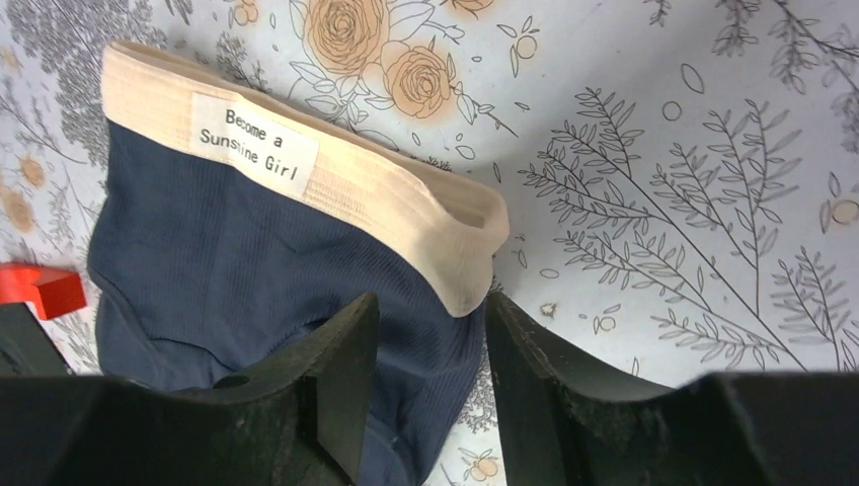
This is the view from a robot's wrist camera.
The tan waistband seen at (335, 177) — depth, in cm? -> I'd estimate 19.1 cm.
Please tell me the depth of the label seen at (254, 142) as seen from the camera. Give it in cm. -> Somewhere near 19.9 cm.
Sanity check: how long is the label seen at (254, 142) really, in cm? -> My estimate is 6.2 cm.
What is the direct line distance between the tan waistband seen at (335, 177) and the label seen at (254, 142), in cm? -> The distance is about 4.3 cm.
